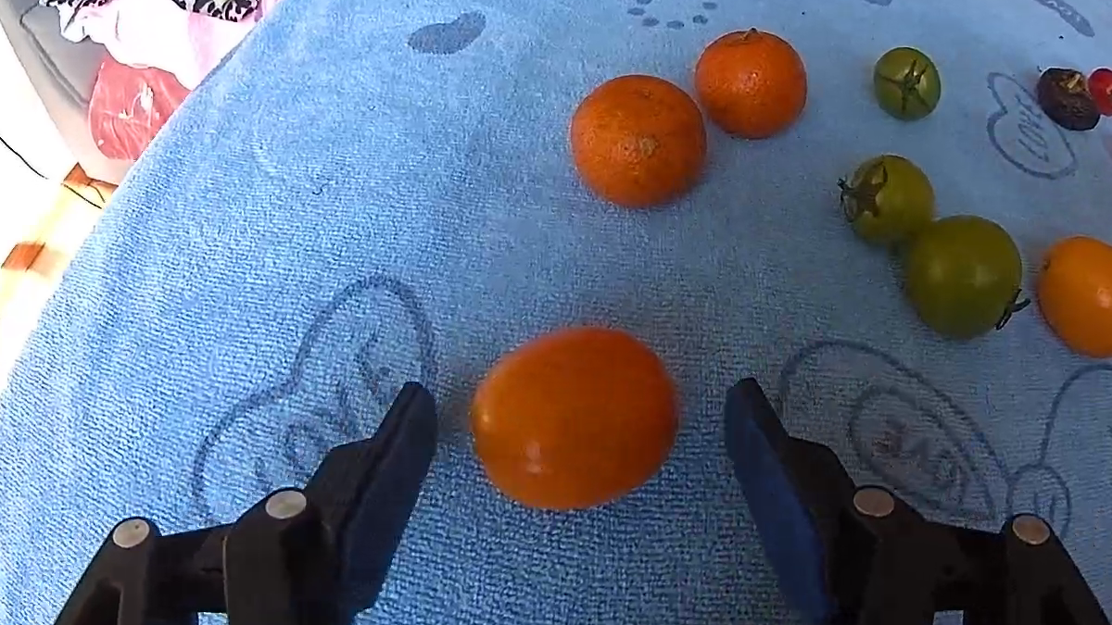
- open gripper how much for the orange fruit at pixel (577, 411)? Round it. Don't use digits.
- four centimetres
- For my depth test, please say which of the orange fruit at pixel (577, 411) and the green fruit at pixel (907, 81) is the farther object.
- the green fruit
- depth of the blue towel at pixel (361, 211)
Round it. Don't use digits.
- seventeen centimetres
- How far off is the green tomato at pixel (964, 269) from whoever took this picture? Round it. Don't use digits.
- thirteen centimetres
